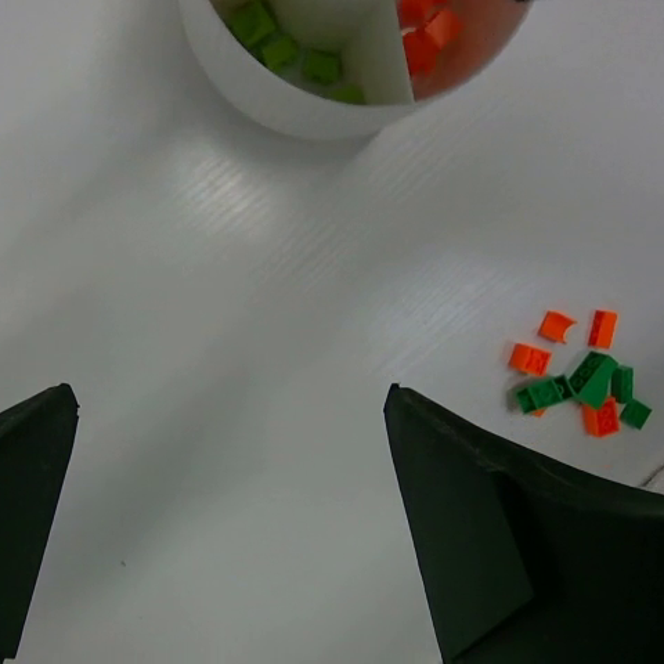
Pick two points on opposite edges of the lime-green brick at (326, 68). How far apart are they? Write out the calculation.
Actual size ≈ 1.9 cm
Opposite edges: (304, 65), (341, 71)
Apparent size = √((341 − 304)² + (71 − 65)²) = 37 px
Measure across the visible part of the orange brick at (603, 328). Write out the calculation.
Actual size ≈ 2.4 cm
Opposite edges: (599, 348), (607, 311)
Apparent size = √((607 − 599)² + (348 − 311)²) = 38 px
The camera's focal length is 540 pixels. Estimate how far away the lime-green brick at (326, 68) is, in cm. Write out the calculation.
Depth = focal length × actual size / apparent size = 540 × 1.9 / 37 = 27.7 cm
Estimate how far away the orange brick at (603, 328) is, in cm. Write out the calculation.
Depth = focal length × actual size / apparent size = 540 × 2.4 / 38 = 34.1 cm
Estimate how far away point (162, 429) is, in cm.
31.3
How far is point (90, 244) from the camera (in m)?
0.293
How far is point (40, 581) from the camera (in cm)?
31.6
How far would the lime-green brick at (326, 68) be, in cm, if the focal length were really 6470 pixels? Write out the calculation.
Depth = focal length × actual size / apparent size = 6470 × 1.9 / 37 = 332.2 cm
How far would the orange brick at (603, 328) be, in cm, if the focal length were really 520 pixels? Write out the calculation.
Depth = focal length × actual size / apparent size = 520 × 2.4 / 38 = 32.8 cm
